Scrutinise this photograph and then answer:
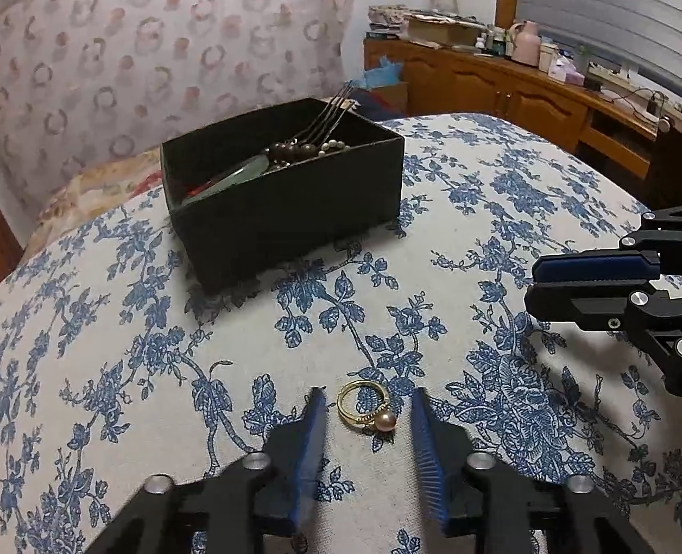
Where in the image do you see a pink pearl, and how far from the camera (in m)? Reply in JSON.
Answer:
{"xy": [366, 410], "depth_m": 0.125}

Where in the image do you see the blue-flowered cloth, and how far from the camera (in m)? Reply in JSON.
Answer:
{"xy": [98, 325], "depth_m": 0.167}

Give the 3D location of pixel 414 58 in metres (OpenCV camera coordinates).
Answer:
(0.371, -1.235, 1.551)

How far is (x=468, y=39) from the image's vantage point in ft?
4.399

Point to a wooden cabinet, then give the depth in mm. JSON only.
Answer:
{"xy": [506, 91], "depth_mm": 1167}

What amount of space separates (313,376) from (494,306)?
0.321 feet

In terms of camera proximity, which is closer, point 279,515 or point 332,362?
point 279,515

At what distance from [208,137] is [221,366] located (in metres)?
0.181

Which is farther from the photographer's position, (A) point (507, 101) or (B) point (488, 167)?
(A) point (507, 101)

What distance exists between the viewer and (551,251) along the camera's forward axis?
7.33 inches

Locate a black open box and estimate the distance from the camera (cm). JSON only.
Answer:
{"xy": [283, 206], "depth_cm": 16.4}

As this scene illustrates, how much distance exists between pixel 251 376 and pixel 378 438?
0.062 metres

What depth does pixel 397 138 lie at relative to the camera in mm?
172

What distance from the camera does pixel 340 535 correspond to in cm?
9.0

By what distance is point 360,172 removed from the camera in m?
0.174

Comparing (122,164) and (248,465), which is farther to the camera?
(122,164)

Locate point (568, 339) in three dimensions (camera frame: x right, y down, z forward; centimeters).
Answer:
(11.6, 2.9, 14.0)

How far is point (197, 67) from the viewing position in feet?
4.933

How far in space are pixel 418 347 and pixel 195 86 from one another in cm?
203.4

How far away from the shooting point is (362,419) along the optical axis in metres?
0.120

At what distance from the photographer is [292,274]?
183 millimetres
